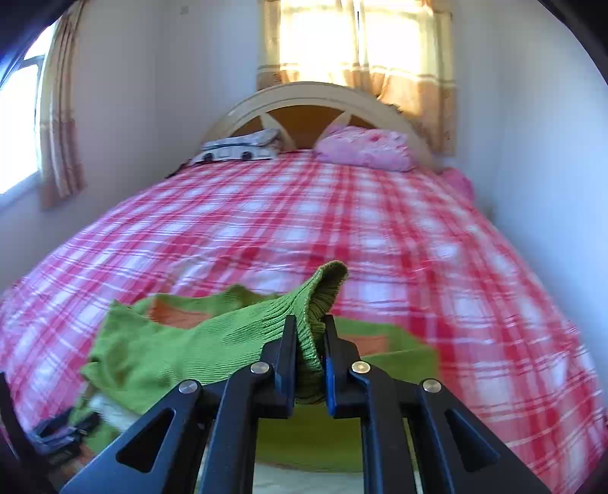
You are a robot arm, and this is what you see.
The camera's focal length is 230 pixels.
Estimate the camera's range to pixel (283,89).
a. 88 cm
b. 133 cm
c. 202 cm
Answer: b.
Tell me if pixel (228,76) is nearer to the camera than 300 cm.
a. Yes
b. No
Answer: a.
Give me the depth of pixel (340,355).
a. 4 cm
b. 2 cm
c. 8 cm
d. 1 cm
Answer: c.
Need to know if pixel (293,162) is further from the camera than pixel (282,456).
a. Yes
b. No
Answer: a.
